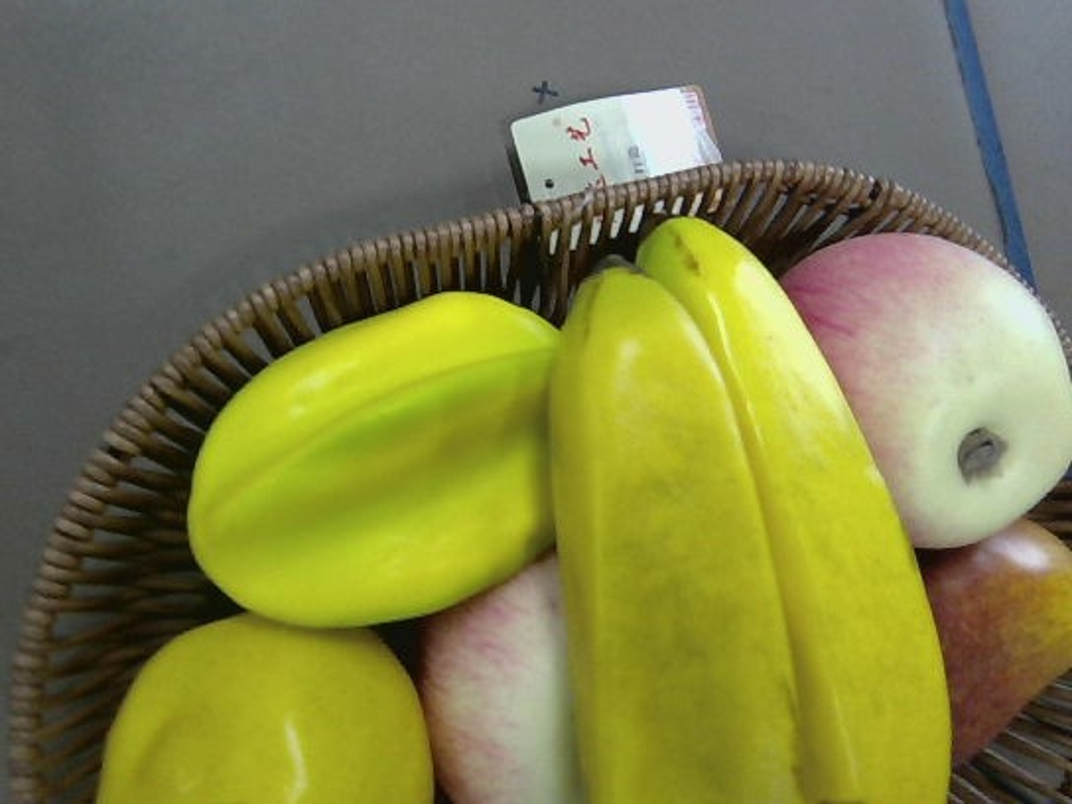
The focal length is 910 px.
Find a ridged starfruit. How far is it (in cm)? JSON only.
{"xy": [373, 460], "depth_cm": 19.1}
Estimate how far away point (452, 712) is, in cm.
19.8
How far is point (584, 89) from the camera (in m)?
0.292
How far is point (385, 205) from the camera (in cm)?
27.2
